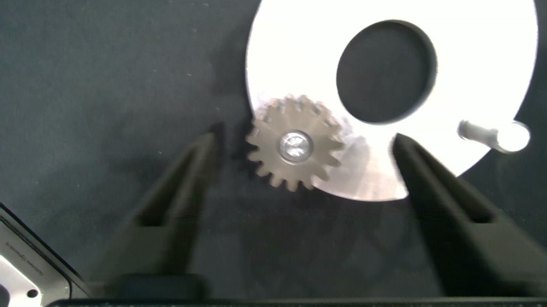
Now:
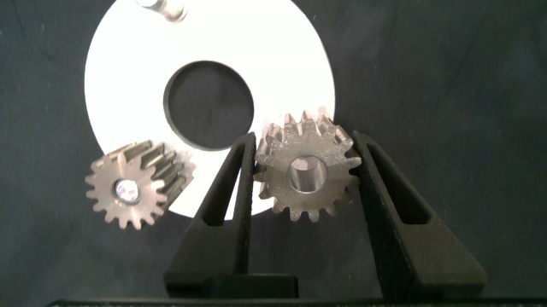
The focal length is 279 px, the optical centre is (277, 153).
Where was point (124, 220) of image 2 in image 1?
[279, 177]
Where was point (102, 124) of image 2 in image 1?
[259, 65]
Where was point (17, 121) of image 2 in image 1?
[154, 39]
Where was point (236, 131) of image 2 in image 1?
[398, 109]
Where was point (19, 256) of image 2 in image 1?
[103, 189]
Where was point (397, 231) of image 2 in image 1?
on the gripper
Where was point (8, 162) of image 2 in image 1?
[128, 83]
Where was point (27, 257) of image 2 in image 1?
[111, 193]
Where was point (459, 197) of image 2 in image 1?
out of view
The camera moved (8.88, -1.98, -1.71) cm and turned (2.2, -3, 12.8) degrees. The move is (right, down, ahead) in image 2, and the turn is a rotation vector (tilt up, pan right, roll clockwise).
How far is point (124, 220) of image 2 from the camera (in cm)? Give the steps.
Match in image 1: (279, 177)
Lens distortion: small
Without the rotation = (279, 177) rotated by (-2.2, 3, -12.8) degrees = (300, 185)
Parallax in x = 300 - 124 = 176 px
Pixels from centre = 300 - 277 = 23 px
Depth = (focal length * move right - pixels from centre * move ahead) / parallax = (279 * 8.88 - 23 * (-1.71)) / 176 = (2477.52 - (-39.33)) / 176 = 2516.85 / 176 = 14.3 cm
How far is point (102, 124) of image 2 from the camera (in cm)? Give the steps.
Match in image 1: (259, 65)
Lens distortion: small
Without the rotation = (259, 65) rotated by (-2.2, 3, -12.8) degrees = (256, 81)
Parallax in x = 256 - 102 = 154 px
Pixels from centre = 256 - 277 = -21 px
Depth = (focal length * move right - pixels from centre * move ahead) / parallax = (279 * 8.88 - (-21) * (-1.71)) / 154 = (2477.52 - 35.91) / 154 = 2441.61 / 154 = 15.9 cm
